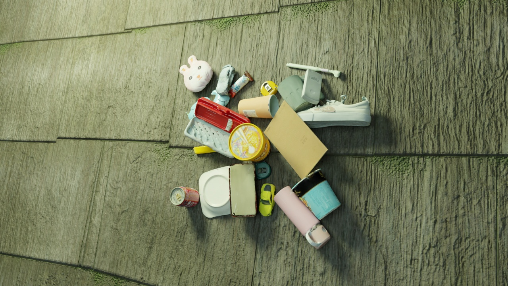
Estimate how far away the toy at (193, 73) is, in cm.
136.5
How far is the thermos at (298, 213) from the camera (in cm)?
108.2
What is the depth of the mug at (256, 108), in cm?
122.1
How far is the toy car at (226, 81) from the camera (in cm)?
129.6
